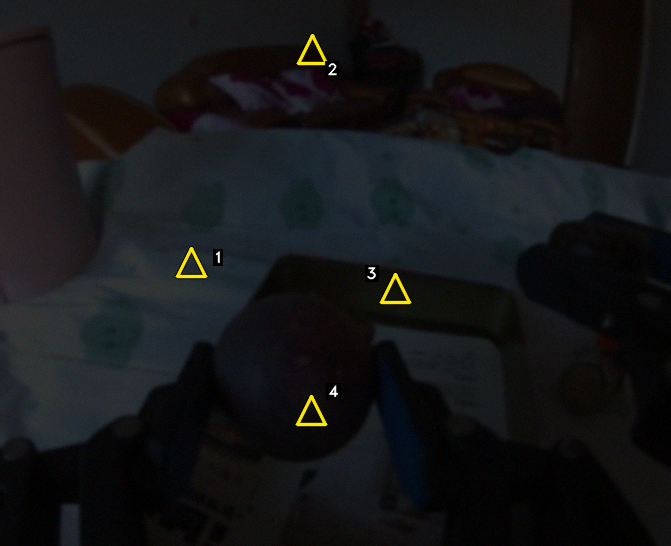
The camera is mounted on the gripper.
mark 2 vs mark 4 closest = mark 4
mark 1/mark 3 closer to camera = mark 3
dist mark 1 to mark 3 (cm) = 15.6
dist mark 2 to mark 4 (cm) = 379.9
